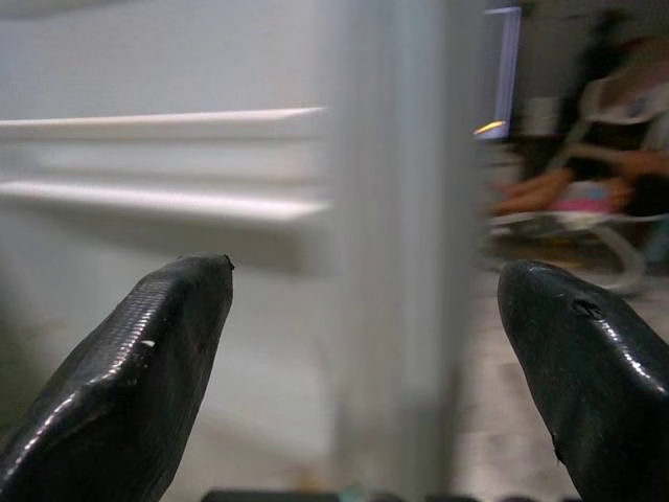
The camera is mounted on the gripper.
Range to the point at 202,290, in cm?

About 8.2cm.

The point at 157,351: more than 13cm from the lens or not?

No.

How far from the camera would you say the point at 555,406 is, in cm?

About 7.8cm.

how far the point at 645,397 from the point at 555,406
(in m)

About 0.021m.

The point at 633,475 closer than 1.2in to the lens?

No.

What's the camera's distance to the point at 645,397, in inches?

About 2.3in.

